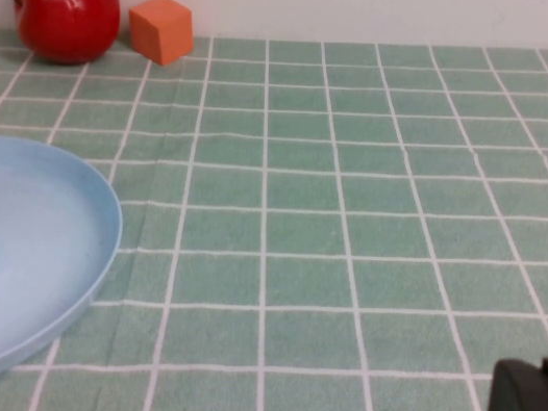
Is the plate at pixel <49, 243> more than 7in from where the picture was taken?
yes
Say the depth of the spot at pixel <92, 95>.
19.6in
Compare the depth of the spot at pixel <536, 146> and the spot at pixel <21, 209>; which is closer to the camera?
the spot at pixel <21, 209>
